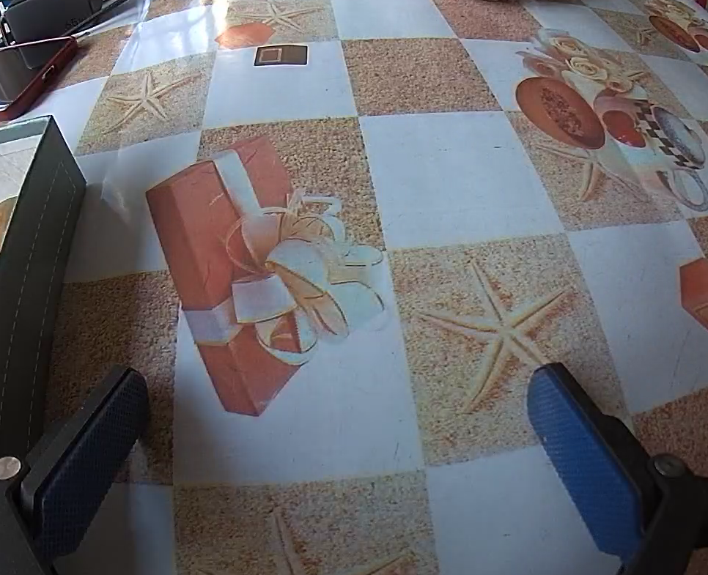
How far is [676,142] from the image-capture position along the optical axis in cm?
16.5

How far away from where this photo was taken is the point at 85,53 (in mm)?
203

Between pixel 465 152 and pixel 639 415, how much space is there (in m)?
0.108

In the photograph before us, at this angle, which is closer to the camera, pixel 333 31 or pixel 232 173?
pixel 232 173

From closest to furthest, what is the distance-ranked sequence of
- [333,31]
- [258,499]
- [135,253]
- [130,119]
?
[258,499] → [135,253] → [130,119] → [333,31]

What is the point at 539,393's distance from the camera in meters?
0.103

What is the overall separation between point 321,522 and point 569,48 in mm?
248

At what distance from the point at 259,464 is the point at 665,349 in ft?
0.402

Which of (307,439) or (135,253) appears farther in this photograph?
(135,253)

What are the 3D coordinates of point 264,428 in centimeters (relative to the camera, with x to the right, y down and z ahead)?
(-2.2, 3.5, 10.6)

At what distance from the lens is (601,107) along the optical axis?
17.5 centimetres

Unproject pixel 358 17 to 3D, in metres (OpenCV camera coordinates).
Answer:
(0.004, -0.144, 0.210)

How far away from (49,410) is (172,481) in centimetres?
4.5

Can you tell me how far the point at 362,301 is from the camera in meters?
0.125

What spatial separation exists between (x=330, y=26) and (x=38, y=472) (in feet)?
0.737

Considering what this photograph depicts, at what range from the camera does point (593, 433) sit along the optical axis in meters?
0.078

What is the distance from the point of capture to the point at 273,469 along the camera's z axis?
0.101 m

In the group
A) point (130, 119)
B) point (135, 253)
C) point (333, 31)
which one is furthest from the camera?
point (333, 31)

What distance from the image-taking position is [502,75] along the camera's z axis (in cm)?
18.3

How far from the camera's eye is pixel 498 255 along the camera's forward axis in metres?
0.133

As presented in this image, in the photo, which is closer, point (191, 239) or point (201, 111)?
point (191, 239)

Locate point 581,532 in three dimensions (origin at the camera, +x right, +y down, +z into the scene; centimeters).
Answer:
(5.7, 6.3, 9.1)

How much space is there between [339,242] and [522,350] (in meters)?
0.062
